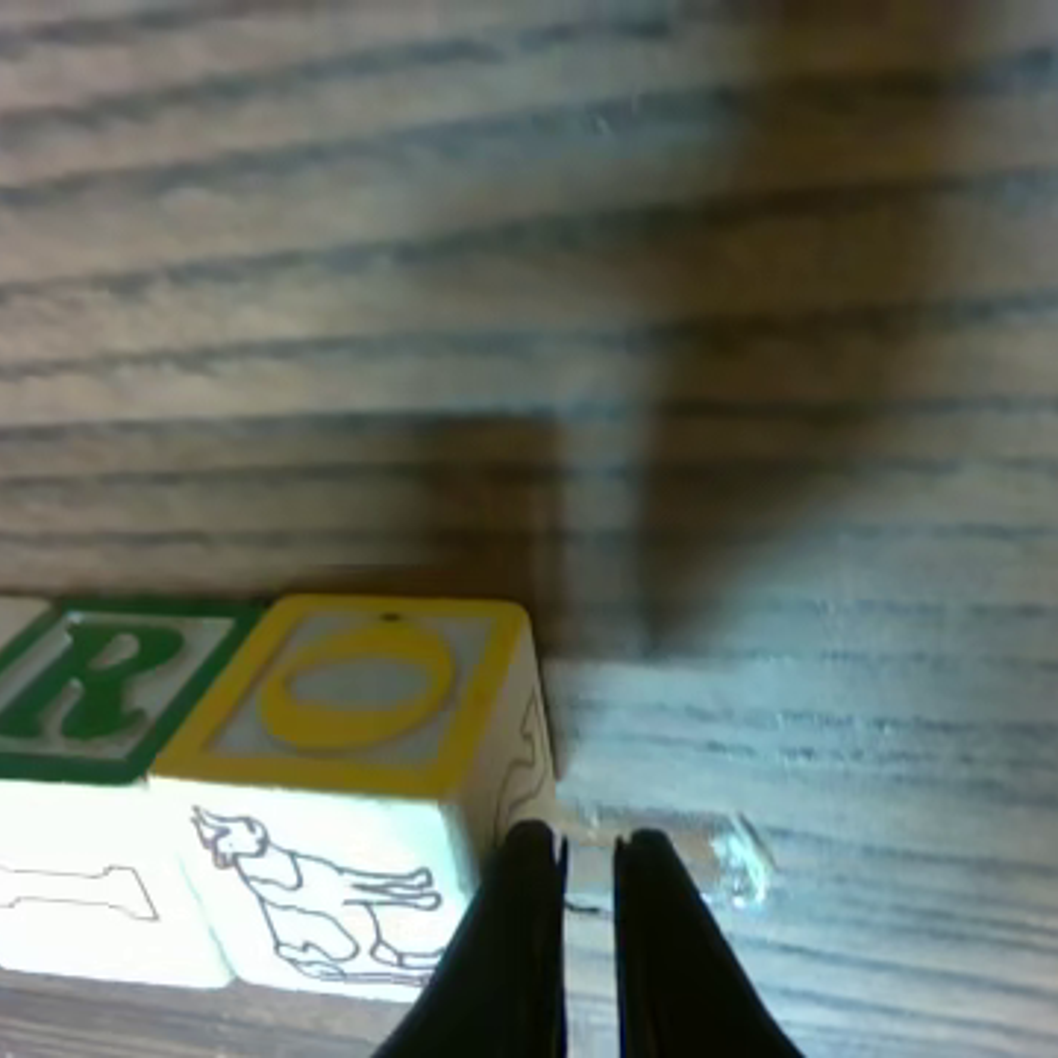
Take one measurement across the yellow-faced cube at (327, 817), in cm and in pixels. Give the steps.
Real span ≈ 4.4 cm
Edges: (228, 960), (477, 603)
Span in the image = √((477 - 228)² + (960 - 603)²) = 435 px
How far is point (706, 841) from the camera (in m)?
0.122
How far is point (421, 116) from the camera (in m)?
0.082
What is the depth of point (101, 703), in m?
0.098
